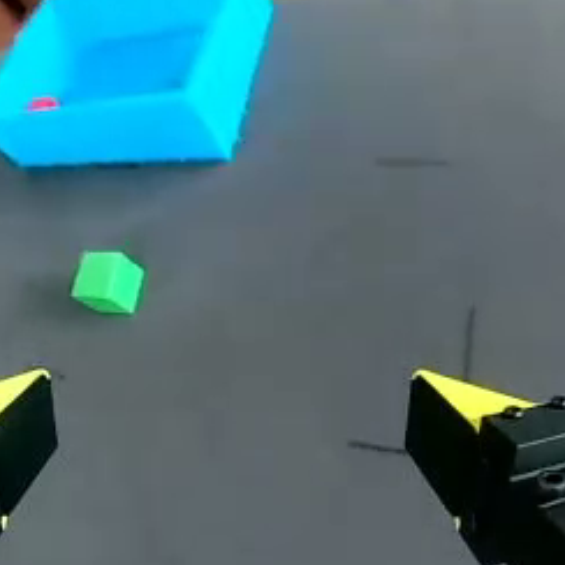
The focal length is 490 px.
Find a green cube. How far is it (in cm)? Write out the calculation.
Pixel: (112, 283)
Edge pixels: (76, 272), (141, 291)
Apparent size = √((141 - 76)² + (291 - 272)²) = 68 px
Real size ≈ 4.2 cm
Depth = focal length × real size / apparent size = 490 × 4.2 / 68 = 30.3 cm
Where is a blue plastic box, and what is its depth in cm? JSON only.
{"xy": [130, 65], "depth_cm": 42.8}
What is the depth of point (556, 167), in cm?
24.0
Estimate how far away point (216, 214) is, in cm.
31.3
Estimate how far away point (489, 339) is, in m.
0.214
